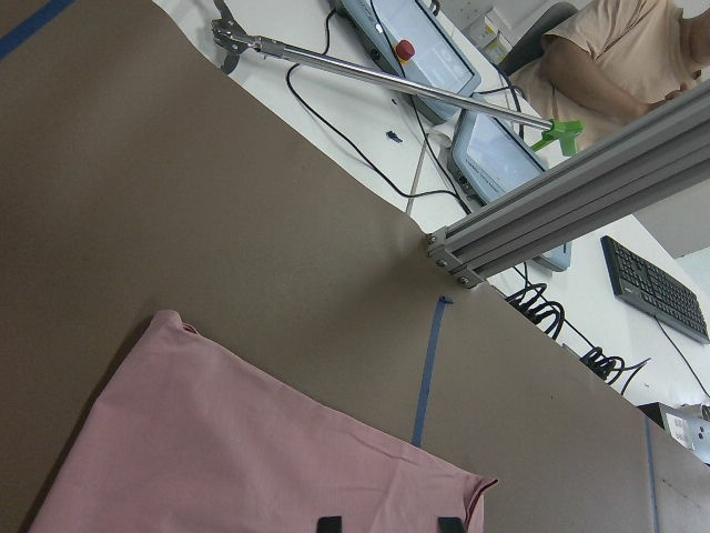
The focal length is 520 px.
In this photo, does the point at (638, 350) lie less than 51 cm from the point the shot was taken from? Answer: no
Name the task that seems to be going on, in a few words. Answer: Apparently folding or handling a cloth
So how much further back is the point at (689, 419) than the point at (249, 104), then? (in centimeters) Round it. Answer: 42 cm
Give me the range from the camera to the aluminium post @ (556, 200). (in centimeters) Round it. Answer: 44 cm
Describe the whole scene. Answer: A brown-covered work surface with strips of blue tape has a pink cloth lying on it. Beyond its edge are a metal beam, a thin metal rod with a green end, and a white table holding tablet-like control devices, cables and a black keyboard. A person in a light peach shirt is partly visible at the top right.
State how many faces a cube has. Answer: A cube has six faces.
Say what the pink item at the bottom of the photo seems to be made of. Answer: Woven fabric
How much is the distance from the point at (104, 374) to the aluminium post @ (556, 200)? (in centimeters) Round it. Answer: 36 cm
